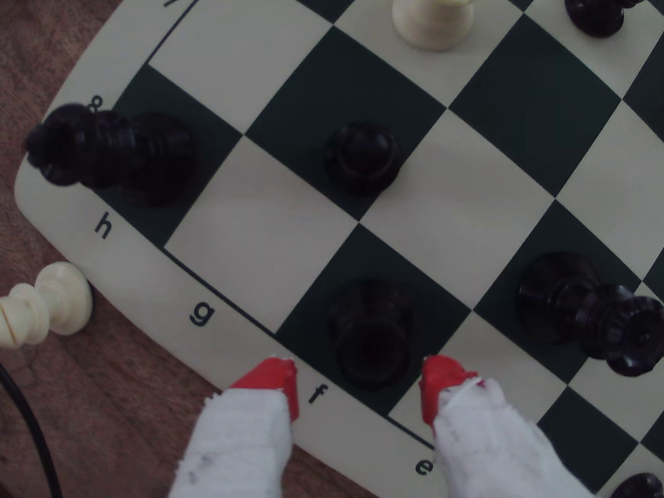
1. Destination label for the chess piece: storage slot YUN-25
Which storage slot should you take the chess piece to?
Slot YUN-25
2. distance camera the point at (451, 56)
around 13.5 cm
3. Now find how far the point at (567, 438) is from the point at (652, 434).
around 3.3 cm
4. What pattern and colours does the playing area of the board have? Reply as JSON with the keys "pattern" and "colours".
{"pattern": "checkered", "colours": ["dark green", "cream"]}
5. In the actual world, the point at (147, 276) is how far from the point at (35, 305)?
around 3.5 cm
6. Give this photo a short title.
Gripper over a chessboard
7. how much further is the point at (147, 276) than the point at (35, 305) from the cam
around 2.3 cm
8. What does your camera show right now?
Your red-tipped gripper fingers are reaching toward a dark piece on a green and cream chessboard, with other dark and white pieces around and a wooden surface beneath.
